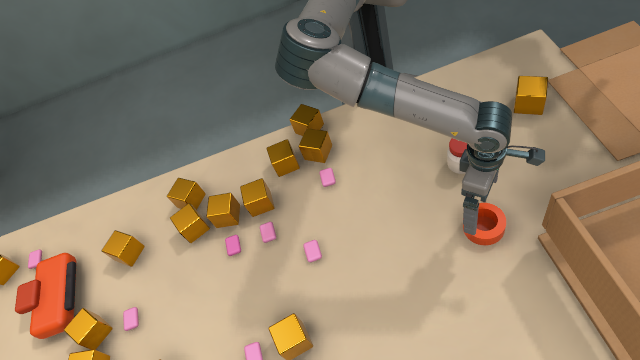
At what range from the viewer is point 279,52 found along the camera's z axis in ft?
2.619

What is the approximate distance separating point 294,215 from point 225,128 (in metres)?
1.425

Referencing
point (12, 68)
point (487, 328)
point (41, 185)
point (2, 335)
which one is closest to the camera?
point (487, 328)

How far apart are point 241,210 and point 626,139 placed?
98.6cm

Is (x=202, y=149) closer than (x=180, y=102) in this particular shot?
Yes

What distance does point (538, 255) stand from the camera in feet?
3.381

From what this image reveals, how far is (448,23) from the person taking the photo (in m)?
2.578

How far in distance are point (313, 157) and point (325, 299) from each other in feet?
1.322

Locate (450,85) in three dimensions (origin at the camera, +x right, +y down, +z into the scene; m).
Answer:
(0.380, -0.275, 1.358)

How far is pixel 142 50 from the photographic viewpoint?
299.4 cm

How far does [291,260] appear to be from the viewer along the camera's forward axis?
1.168 m

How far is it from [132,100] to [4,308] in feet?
5.911

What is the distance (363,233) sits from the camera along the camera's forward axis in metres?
1.162

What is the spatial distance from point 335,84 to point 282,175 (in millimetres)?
581

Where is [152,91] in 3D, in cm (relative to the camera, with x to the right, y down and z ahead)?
(-102.9, -54.4, 286.6)

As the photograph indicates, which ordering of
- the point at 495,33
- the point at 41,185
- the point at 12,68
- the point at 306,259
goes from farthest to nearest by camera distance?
1. the point at 12,68
2. the point at 41,185
3. the point at 495,33
4. the point at 306,259

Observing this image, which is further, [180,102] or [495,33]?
[180,102]

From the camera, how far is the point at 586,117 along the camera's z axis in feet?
3.882

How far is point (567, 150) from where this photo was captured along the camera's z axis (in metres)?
1.155

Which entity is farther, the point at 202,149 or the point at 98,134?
the point at 98,134

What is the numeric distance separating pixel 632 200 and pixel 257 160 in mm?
950

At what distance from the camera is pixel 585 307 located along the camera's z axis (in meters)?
0.938

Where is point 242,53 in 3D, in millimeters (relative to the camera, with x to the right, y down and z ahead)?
(-475, -776, 2862)
